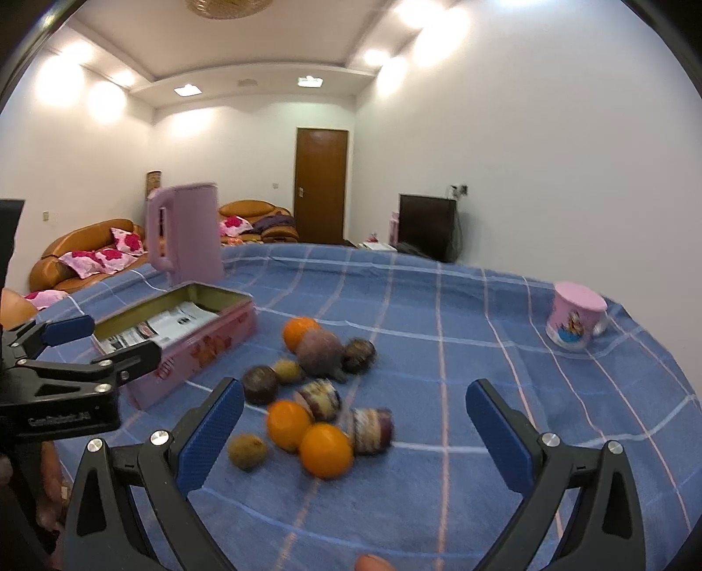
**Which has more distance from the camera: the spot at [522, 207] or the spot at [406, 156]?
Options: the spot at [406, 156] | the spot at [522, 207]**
the spot at [406, 156]

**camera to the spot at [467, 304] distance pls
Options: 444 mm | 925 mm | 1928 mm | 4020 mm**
444 mm

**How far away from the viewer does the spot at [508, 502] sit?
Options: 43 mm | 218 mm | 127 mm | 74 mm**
127 mm

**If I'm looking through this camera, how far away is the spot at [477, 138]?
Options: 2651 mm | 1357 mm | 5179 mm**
1357 mm

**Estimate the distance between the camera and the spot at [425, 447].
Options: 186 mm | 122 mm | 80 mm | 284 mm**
186 mm

